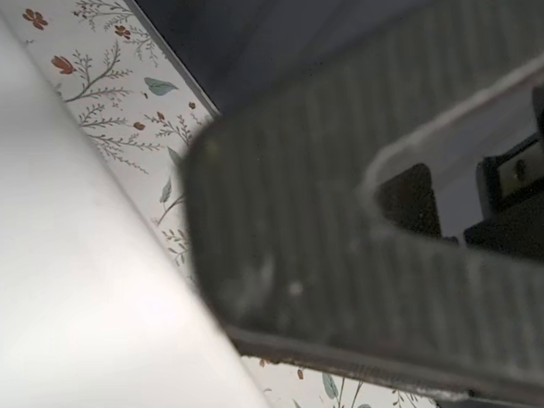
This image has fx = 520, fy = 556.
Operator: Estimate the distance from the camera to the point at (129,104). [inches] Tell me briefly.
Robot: Somewhere near 18.2 inches.
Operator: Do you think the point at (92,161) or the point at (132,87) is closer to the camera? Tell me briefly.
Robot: The closer one is the point at (92,161).
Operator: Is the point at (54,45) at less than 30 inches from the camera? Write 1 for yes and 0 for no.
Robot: 1
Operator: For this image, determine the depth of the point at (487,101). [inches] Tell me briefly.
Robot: Roughly 1.7 inches from the viewpoint.
